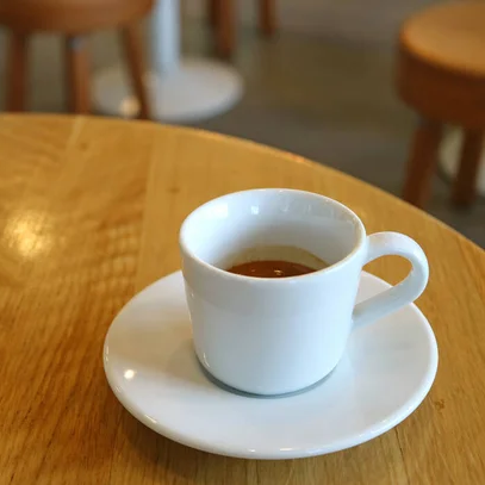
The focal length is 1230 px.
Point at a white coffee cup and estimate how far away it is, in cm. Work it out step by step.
Pixel: (283, 308)
Endpoints: (190, 312), (421, 250)
Size in pixels = sqrt((421 - 190)^2 + (312 - 250)^2) = 239 px
True size: about 8.5 cm
Depth = focal length * true size / size in pixels = 1230 * 8.5 / 239 = 43.7 cm
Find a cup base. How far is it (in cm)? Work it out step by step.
Pixel: (255, 393)
Endpoints: (205, 377), (324, 381)
Size in pixels = sqrt((324 - 205)^2 + (381 - 377)^2) = 119 px
True size: about 4.4 cm
Depth = focal length * true size / size in pixels = 1230 * 4.4 / 119 = 45.5 cm
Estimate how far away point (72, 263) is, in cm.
53.6
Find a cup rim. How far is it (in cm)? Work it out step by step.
Pixel: (287, 278)
Endpoints: (180, 242), (364, 240)
Size in pixels = sqrt((364 - 180)^2 + (242 - 240)^2) = 184 px
True size: about 6.5 cm
Depth = focal length * true size / size in pixels = 1230 * 6.5 / 184 = 43.5 cm
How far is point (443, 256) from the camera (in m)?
0.523
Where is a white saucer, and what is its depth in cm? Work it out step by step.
Pixel: (254, 420)
Endpoints: (106, 374), (428, 389)
Size in pixels = sqrt((428 - 106)^2 + (389 - 374)^2) = 322 px
True size: about 11.6 cm
Depth = focal length * true size / size in pixels = 1230 * 11.6 / 322 = 44.3 cm
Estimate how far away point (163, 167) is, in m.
0.606
